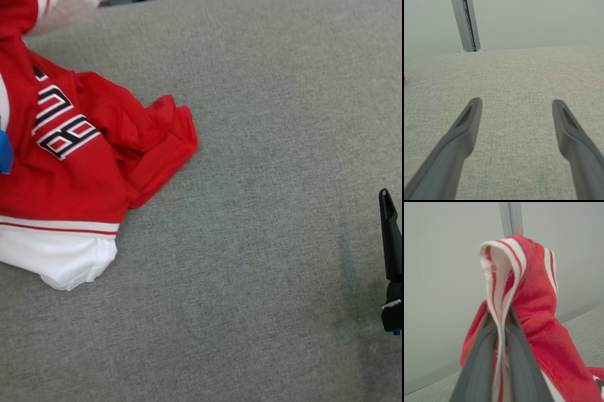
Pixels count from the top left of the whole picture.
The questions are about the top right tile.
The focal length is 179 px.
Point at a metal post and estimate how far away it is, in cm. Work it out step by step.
Pixel: (462, 8)
Edge pixels: (453, 9), (473, 5)
Size in the image = √((473 − 453)² + (9 − 5)²) = 20 px
Actual size ≈ 6.5 cm
Distance from the camera = focal length × actual size ÷ size in the image = 179 × 6.5 ÷ 20 = 58.2 cm
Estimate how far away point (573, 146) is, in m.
0.077
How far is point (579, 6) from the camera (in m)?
0.558
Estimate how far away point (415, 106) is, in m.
0.216
